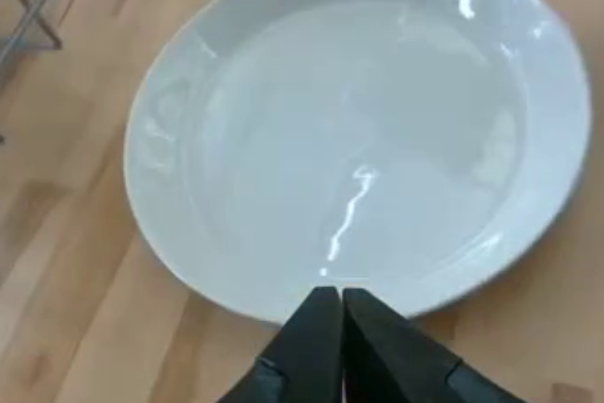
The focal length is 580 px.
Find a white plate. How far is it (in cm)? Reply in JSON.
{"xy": [361, 120], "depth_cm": 30.7}
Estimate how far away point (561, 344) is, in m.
0.235
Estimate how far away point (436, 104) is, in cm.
30.0
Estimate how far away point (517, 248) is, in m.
0.236
